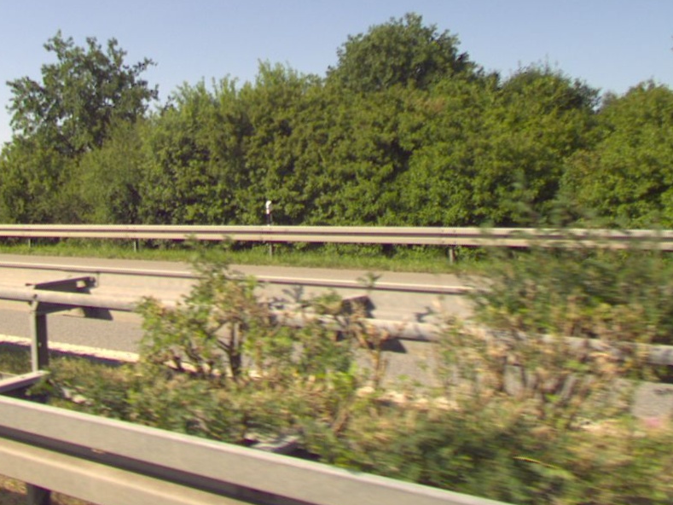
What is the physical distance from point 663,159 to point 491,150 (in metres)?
3.41

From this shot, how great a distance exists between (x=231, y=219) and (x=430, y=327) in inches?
746

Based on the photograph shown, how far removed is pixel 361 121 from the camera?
2111cm

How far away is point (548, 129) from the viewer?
19.7 meters

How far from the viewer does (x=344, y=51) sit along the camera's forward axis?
129ft

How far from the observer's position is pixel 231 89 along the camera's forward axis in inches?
997

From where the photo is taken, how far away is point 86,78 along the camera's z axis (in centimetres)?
4598

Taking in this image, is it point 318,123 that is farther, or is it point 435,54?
point 435,54

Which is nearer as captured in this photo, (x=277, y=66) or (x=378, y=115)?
(x=378, y=115)

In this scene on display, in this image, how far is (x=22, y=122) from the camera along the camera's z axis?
41635mm

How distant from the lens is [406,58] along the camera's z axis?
37.5m

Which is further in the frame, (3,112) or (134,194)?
(3,112)

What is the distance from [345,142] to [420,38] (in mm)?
19107

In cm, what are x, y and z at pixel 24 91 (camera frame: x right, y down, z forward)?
(-1659, -834, 4307)

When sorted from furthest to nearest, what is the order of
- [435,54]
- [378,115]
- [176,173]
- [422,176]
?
[435,54]
[176,173]
[378,115]
[422,176]

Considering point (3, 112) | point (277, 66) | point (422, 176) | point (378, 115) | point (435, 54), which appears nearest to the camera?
point (422, 176)

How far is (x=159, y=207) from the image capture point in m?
23.3

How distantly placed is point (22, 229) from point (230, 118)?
9572 millimetres

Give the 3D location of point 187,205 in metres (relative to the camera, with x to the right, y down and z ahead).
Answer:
(-4.14, -1.26, 23.41)

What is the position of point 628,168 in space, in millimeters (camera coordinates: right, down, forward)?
(5328, -1563, 17410)

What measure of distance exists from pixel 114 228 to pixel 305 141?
17.0ft

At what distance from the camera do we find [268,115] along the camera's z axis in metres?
22.7

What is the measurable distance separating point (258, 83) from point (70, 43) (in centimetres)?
2305
